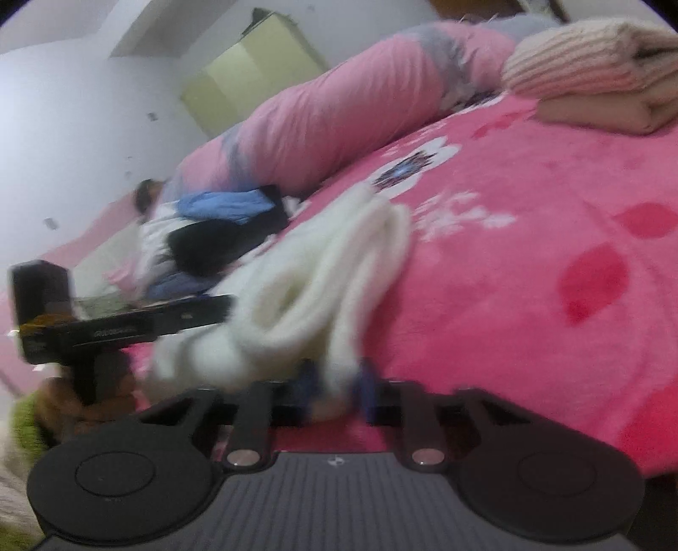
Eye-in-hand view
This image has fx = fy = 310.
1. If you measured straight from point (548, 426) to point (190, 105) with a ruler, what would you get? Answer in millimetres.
approx 2780 millimetres
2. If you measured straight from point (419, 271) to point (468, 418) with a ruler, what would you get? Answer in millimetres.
approx 160 millimetres
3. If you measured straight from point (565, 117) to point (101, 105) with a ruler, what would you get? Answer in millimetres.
approx 2315 millimetres
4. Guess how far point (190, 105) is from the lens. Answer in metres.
Approximately 2.034 metres.
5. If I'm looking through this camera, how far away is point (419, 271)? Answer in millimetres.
Roughly 219 millimetres.
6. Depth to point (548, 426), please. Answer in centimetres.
Roughly 5.7 centimetres from the viewpoint.
